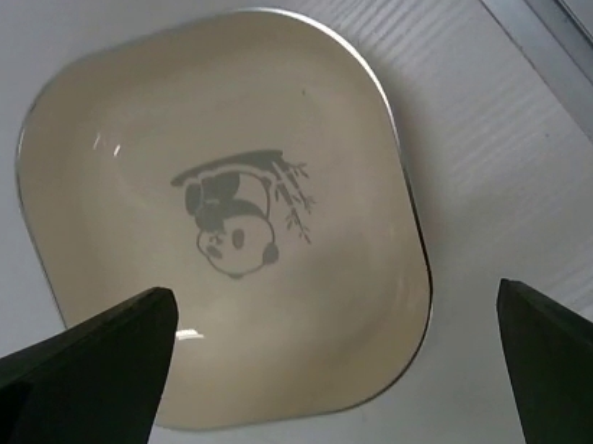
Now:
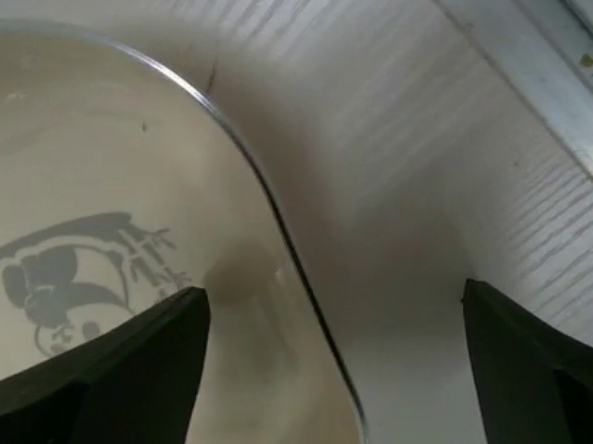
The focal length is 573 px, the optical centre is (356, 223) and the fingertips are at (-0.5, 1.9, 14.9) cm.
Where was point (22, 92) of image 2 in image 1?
[233, 59]
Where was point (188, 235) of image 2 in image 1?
[318, 169]
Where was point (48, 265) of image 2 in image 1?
[218, 185]
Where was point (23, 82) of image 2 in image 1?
[236, 52]
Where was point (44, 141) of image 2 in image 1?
[236, 96]
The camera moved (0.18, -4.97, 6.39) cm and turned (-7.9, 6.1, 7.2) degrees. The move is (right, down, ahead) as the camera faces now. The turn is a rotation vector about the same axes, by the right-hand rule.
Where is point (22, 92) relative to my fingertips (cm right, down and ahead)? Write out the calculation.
Same point in image 1: (233, 59)
Lens distortion: small
With the camera's turn undone = (233, 59) rotated by (7.9, -6.1, -7.2) degrees = (133, -15)
Disparity in x = 133 - 22 = 111 px
Pixels from centre = 133 - 356 = -223 px
Depth = (focal length * move right - pixels from centre * move ahead) / disparity = (573 * 0.18 - (-223) * 6.39) / 111 = (103.14 - (-1424.97)) / 111 = 1528.11 / 111 = 13.8 cm
Right of the camera = (x - centre x) * depth / focal length = (22 - 356) * 13.8 / 573 = -8.0 cm
Down from the camera = (y - centre y) * depth / focal length = (92 - 223) * 13.8 / 573 = -3.2 cm
Offset = (right, down, depth) - fingertips = (-8.0, -3.2, 13.8) - (-0.5, 1.9, 14.9) = (-7.5, -5.1, -1.1) cm
Between the fingers? no
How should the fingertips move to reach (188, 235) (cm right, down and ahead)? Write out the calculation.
Same point in image 1: (318, 169)
Lens distortion: small
With the camera's turn undone = (318, 169) rotated by (7.9, -6.1, -7.2) degrees = (243, 96)
Disparity in y = 96 - 235 = -139 px
Pixels from centre = 96 - 223 = -127 px
Depth = (focal length * move down - pixels from centre * move ahead) / disparity = (573 * (-4.97) - (-127) * 6.39) / (-139) = (-2847.81 - (-811.53)) / (-139) = -2036.28 / (-139) = 14.6 cm
Right of the camera = (x - centre x) * depth / focal length = (188 - 356) * 14.6 / 573 = -4.3 cm
Down from the camera = (y - centre y) * depth / focal length = (235 - 223) * 14.6 / 573 = 0.3 cm
Offset = (right, down, depth) - fingertips = (-4.3, 0.3, 14.6) - (-0.5, 1.9, 14.9) = (-3.8, -1.6, -0.3) cm
Between the fingers? maybe
